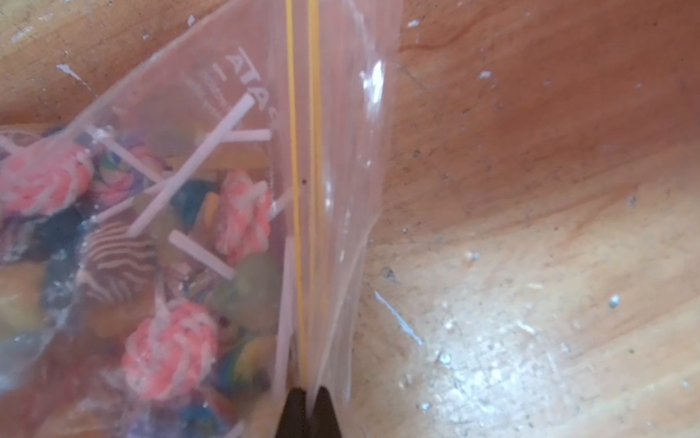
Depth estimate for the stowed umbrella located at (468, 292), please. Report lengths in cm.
I don't see the stowed umbrella anywhere in the frame.

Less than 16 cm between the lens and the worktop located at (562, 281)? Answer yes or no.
Yes

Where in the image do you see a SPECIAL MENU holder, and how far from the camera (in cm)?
The camera can't see the SPECIAL MENU holder from here.

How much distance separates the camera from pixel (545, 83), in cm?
By my estimate, pixel (545, 83) is 11.9 cm from the camera.

